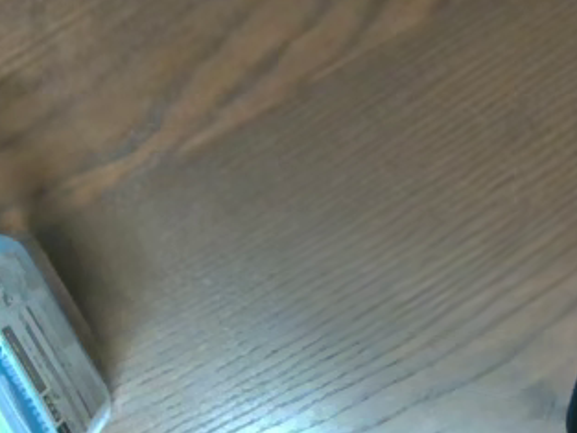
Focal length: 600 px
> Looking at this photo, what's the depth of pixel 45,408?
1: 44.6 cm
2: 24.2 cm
2: 24.2 cm
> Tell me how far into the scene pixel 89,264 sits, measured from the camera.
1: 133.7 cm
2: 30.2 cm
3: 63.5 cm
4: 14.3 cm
2: 30.2 cm
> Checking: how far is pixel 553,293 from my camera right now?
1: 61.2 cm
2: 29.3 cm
2: 29.3 cm
